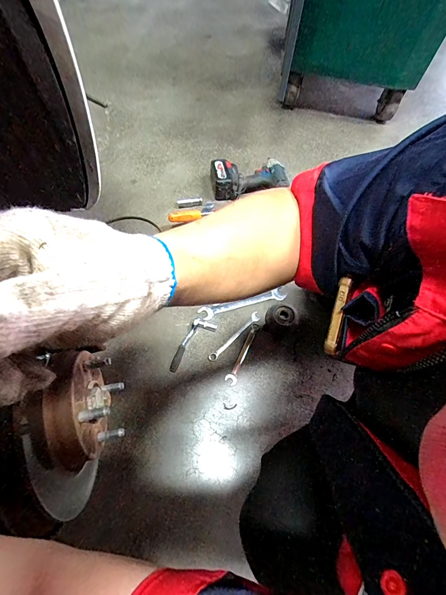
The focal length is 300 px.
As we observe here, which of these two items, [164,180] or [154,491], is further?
[164,180]

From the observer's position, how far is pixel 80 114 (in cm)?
38.8

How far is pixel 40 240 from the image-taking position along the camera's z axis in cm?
14.2

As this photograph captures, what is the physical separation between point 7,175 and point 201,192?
62.0 cm

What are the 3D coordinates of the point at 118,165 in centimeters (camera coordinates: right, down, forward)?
(-36.8, -46.6, 107.2)

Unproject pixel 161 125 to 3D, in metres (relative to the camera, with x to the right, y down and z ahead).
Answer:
(-0.238, -0.667, 1.179)

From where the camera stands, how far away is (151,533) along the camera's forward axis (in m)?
0.610

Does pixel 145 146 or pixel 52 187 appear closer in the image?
pixel 52 187

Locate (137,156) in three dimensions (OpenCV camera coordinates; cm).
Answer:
(-30.4, -50.1, 108.1)

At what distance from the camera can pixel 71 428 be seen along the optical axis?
34.2 cm

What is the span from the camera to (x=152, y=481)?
2.153 ft

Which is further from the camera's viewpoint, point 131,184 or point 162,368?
point 131,184

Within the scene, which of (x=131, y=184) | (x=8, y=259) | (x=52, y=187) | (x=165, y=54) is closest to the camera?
(x=8, y=259)

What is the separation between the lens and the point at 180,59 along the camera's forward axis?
52.05 inches

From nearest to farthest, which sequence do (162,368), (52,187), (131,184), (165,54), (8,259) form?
(8,259)
(52,187)
(162,368)
(131,184)
(165,54)

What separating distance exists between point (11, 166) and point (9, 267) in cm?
43.1

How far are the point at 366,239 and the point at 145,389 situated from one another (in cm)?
64.9

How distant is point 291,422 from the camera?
714 millimetres

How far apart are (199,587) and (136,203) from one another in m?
0.988

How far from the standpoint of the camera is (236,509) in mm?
642

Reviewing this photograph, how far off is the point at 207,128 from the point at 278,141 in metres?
0.273

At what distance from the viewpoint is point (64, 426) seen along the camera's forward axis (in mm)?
339

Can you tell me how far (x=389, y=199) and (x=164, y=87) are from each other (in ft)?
4.587
